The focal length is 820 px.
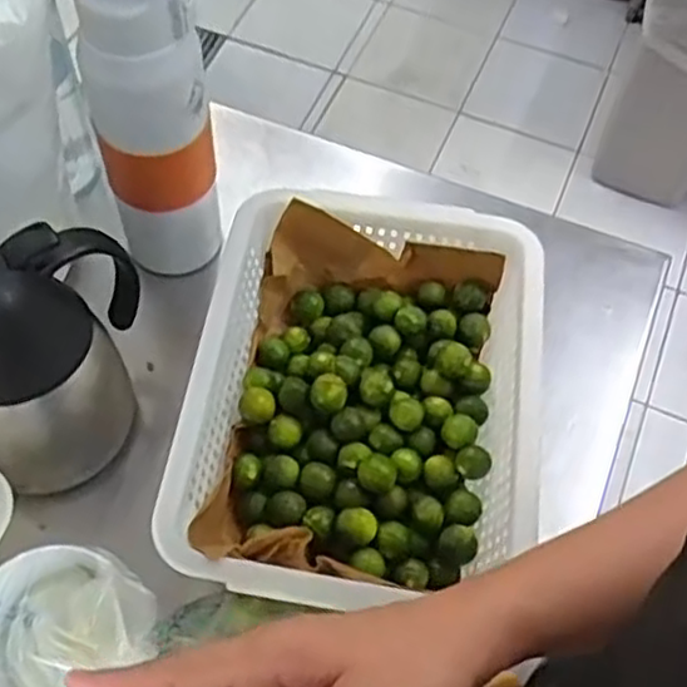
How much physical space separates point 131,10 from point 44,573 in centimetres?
35.9

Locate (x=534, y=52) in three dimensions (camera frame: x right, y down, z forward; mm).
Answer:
(511, -780, 2252)

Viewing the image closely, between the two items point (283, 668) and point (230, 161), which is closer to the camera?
point (283, 668)

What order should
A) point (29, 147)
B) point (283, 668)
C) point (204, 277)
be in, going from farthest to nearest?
1. point (204, 277)
2. point (29, 147)
3. point (283, 668)

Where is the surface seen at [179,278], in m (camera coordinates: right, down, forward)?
(-0.146, -0.057, 0.731)

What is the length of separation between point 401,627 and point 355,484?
22.2 cm

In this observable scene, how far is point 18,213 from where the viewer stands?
570 millimetres

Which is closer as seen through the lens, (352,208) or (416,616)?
(416,616)

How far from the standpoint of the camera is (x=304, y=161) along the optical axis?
0.803 metres

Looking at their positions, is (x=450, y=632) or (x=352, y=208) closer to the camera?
(x=450, y=632)

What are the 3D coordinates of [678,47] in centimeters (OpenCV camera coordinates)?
(62.2, -55.1, 157.4)

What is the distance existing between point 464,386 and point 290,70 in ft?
6.449

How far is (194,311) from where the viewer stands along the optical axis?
0.745m

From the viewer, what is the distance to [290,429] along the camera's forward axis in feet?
1.954

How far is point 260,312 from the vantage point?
656 millimetres

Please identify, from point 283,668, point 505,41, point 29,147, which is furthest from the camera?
point 505,41

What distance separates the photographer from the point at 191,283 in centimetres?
74.0

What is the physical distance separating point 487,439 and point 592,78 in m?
1.886

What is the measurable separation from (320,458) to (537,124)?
6.290 ft

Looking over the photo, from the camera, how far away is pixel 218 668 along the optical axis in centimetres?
34.0

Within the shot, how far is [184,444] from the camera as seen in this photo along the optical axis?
0.542m

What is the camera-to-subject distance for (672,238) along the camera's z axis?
6.113 ft

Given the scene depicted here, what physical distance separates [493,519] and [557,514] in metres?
0.120
